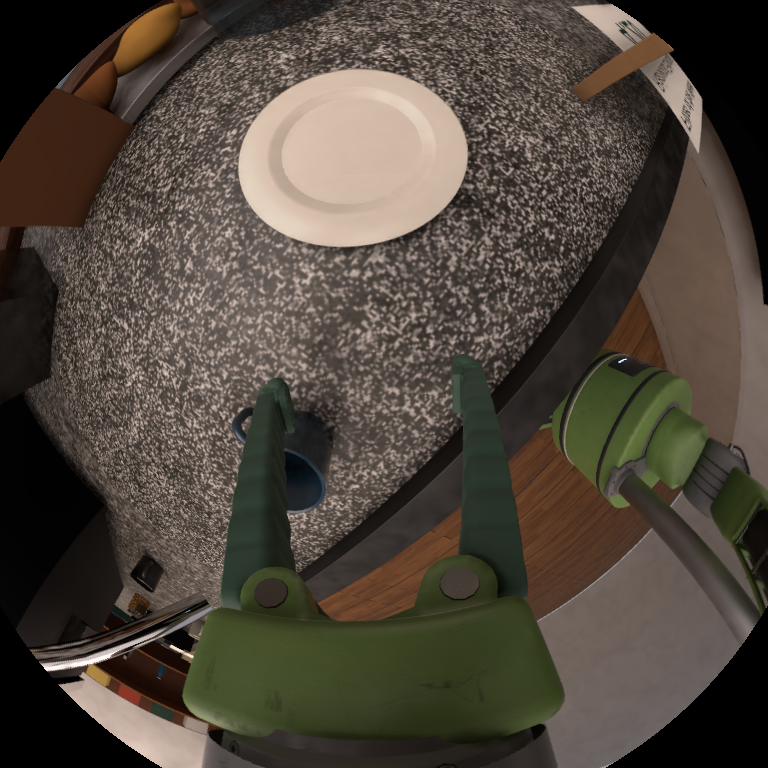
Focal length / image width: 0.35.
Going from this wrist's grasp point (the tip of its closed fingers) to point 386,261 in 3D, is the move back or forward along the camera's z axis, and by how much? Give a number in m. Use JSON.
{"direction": "forward", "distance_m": 0.031}

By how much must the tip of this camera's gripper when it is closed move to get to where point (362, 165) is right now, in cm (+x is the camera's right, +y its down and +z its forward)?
(-1.1, -23.9, -1.3)

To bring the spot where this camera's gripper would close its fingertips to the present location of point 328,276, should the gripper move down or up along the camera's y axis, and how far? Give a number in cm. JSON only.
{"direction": "up", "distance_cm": 11.8}

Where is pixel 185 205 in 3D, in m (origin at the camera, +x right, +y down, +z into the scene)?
(-0.251, -0.226, 0.217)

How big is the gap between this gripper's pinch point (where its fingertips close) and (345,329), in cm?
8.8

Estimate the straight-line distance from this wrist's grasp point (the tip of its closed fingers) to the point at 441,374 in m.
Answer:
0.11

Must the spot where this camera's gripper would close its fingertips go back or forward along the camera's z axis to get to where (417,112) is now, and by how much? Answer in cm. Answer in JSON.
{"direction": "back", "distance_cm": 4.3}

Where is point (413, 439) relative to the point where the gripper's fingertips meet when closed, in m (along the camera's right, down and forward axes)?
(0.050, 0.069, 0.104)

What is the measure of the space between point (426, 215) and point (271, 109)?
9.45 inches

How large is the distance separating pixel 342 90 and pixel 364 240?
0.21 m

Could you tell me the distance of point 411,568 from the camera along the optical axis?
2.20 meters

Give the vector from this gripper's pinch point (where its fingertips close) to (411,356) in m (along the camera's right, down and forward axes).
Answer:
(0.043, -0.034, 0.068)

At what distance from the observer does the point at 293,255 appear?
0.26m

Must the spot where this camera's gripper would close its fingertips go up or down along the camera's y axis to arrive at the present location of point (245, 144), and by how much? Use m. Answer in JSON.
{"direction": "up", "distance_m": 0.278}

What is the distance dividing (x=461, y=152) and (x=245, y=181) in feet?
0.79

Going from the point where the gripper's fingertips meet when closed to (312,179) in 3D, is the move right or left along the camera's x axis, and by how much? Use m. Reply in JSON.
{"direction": "left", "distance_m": 0.065}

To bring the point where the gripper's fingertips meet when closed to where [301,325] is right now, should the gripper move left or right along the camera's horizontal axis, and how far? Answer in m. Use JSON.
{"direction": "left", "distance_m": 0.080}

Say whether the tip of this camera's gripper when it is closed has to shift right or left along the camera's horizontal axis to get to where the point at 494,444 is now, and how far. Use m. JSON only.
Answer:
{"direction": "right", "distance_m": 0.059}

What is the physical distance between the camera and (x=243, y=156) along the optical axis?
0.20 metres

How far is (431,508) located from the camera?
13.03 inches
